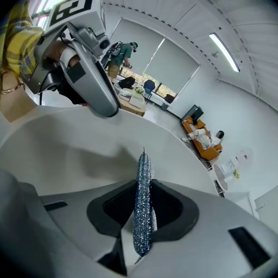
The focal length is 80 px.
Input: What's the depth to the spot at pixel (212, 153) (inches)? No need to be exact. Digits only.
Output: 68
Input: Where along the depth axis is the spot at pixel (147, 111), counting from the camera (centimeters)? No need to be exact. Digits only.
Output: 246
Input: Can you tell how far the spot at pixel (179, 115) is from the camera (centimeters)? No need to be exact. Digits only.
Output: 349
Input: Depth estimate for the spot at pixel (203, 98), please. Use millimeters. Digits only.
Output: 2675
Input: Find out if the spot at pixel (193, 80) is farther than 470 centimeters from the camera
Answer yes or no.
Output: No
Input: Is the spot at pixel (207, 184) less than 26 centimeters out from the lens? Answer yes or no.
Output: Yes
